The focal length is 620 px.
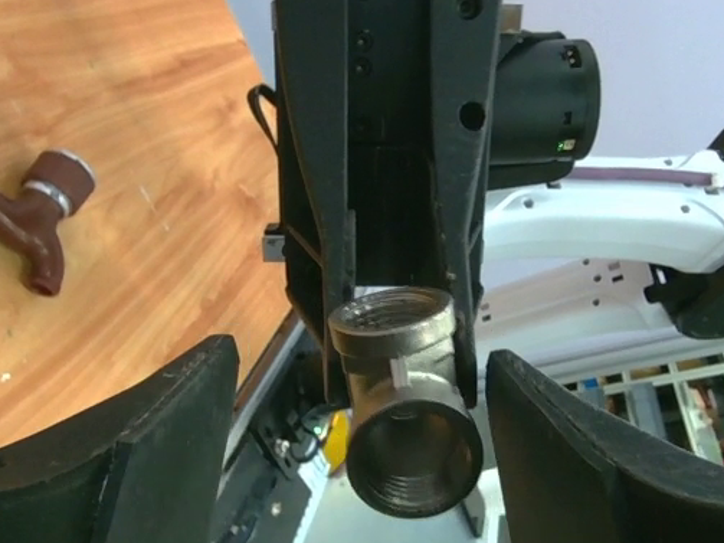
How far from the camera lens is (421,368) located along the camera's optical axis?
4.74 inches

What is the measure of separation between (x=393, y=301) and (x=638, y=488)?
73mm

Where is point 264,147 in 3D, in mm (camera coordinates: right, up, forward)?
(-108, 137, 690)

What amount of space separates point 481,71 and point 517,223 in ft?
0.57

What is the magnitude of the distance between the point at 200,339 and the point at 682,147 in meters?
0.59

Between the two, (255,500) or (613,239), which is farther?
(255,500)

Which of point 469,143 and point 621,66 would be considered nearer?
point 469,143

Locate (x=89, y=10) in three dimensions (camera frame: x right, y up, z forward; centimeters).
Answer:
(-21.6, 20.7, 49.1)

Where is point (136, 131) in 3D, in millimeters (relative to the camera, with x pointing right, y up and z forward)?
(-183, 113, 502)

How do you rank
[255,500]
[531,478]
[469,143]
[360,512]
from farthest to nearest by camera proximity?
[360,512] → [255,500] → [469,143] → [531,478]

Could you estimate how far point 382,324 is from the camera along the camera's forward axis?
4.82 inches

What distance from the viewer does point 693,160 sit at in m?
0.37

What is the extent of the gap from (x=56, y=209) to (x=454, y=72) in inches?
11.42

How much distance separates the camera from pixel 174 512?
4.08 inches

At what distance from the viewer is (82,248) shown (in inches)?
16.55

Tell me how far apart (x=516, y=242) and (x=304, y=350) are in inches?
12.95

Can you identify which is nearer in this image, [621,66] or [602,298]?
[602,298]

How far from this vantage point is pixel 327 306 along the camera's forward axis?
155 mm

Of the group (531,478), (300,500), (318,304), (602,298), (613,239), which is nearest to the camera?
(531,478)

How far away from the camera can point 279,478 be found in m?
0.55

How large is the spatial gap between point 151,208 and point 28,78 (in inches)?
4.98

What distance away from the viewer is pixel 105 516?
0.07 m

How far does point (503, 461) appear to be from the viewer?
0.418ft
